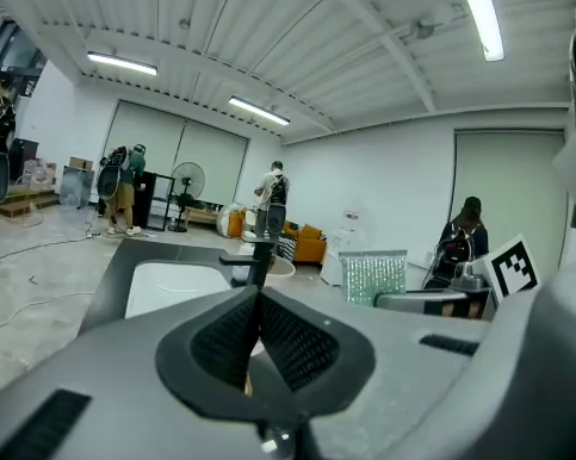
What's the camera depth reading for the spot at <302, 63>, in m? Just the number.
1.81

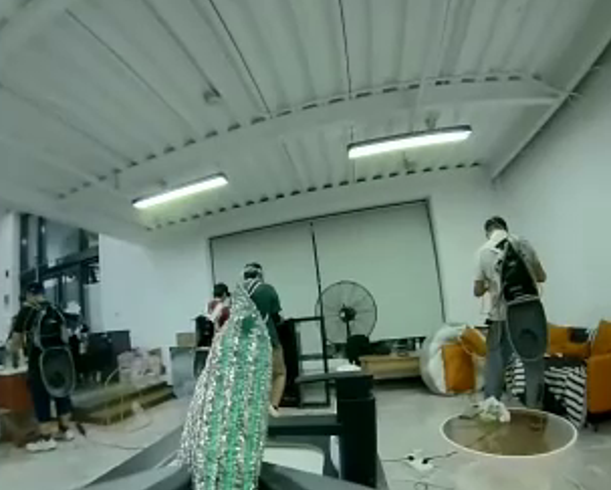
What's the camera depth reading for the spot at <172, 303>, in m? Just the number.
4.63

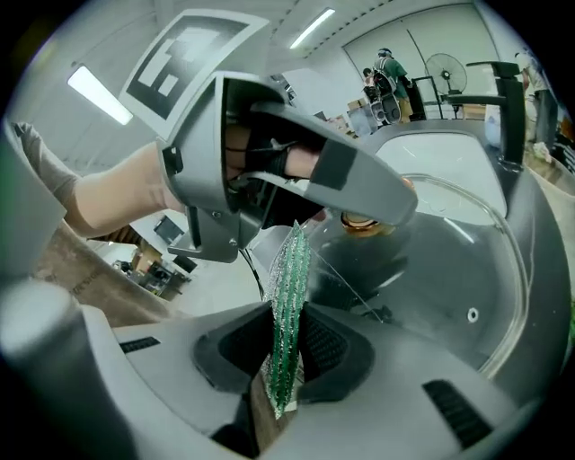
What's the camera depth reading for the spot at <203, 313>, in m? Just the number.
1.54

